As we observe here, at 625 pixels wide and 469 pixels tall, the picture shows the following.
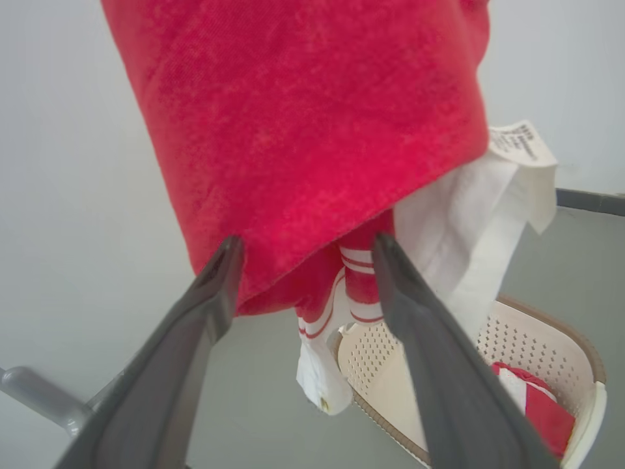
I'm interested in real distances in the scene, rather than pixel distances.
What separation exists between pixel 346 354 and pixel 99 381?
56.8cm

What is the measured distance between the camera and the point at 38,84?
0.491 m

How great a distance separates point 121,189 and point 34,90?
0.229 metres

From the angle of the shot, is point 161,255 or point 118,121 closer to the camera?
point 118,121

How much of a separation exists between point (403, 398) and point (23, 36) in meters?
0.849

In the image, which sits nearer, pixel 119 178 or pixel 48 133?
pixel 48 133

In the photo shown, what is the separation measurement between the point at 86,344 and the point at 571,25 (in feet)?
3.654

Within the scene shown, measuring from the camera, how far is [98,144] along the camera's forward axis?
614mm

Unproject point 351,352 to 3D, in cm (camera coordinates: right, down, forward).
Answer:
(6.8, 20.8, 57.9)

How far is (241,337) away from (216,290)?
28.79 inches

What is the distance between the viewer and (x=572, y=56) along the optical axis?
591 millimetres

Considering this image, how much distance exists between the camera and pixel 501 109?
2.375 ft

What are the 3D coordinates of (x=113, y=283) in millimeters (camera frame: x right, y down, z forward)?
(-452, 113, 705)

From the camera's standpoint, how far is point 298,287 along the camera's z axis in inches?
5.50

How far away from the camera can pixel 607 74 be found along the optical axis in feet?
1.882

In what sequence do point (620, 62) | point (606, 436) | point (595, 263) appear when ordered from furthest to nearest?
1. point (595, 263)
2. point (620, 62)
3. point (606, 436)

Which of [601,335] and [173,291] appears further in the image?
[173,291]

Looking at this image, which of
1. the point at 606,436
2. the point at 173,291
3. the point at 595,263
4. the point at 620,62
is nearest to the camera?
the point at 606,436

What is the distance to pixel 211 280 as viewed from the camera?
0.091 m

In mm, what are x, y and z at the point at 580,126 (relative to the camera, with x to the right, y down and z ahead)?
(519, -210, 647)

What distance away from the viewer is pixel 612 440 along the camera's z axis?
44.6 cm

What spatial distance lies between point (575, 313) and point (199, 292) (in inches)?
28.91

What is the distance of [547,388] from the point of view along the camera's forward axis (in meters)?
0.418
